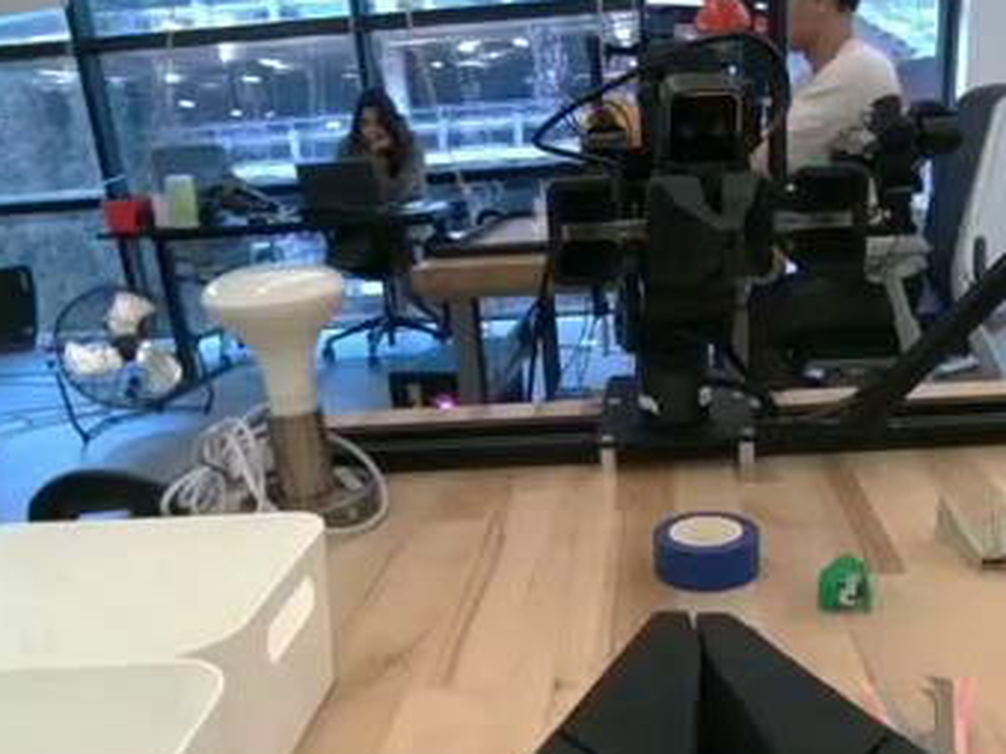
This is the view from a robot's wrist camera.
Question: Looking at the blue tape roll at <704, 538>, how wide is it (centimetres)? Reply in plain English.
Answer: Width-wise, the blue tape roll at <704, 538> comes in at 5.9 cm.

